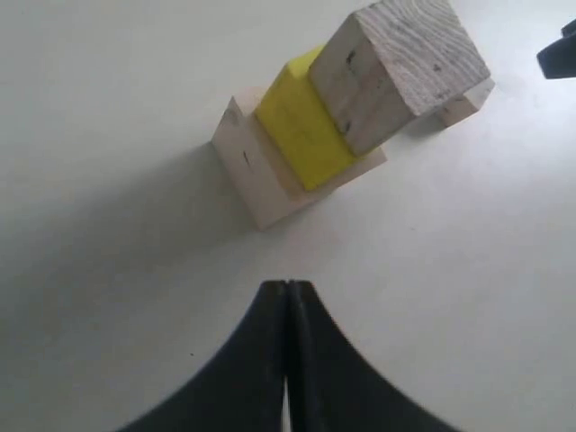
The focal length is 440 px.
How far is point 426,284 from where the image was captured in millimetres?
375

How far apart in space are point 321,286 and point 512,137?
0.853 feet

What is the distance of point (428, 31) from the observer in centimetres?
18.2

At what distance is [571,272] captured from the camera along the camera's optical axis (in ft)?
1.42

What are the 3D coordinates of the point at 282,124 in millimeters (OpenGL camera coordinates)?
(-2, 41, -252)

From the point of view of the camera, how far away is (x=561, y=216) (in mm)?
445

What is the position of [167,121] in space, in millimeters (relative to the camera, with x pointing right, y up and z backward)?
(-89, 57, -335)

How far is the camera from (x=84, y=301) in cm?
28.8

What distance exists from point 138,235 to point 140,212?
0.02 m

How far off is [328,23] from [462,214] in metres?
0.21

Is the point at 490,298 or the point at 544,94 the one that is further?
the point at 544,94

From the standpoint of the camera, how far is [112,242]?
30.2 centimetres

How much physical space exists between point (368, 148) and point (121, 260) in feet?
0.62

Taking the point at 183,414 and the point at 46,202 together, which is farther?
the point at 46,202

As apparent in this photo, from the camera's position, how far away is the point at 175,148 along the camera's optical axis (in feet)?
1.09

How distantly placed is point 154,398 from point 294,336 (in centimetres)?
23.7

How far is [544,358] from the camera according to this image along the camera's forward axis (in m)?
0.40

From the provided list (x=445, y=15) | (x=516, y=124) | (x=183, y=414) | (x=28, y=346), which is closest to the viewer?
(x=183, y=414)

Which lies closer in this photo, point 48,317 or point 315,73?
point 315,73

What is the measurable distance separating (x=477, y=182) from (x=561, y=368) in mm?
181

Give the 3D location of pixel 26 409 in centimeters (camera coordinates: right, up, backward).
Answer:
(-15.4, -12.6, -26.4)

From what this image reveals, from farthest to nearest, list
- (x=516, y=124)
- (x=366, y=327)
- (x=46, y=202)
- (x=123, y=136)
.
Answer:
(x=516, y=124), (x=366, y=327), (x=123, y=136), (x=46, y=202)

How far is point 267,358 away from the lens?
0.08 meters
